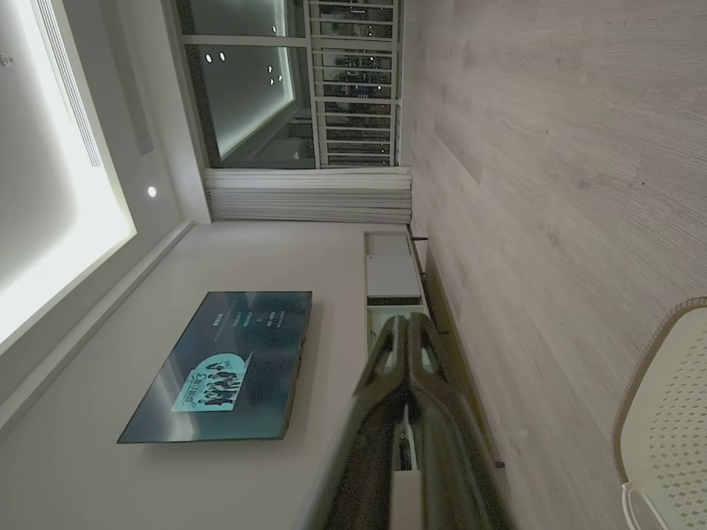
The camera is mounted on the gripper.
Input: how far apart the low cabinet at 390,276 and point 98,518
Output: 5.7 ft
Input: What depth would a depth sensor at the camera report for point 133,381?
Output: 7.1 ft
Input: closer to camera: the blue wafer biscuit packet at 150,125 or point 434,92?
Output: can't see any blue wafer biscuit packet
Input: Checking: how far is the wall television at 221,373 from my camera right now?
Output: 6.9 ft
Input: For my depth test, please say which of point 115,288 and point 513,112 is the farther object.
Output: point 115,288
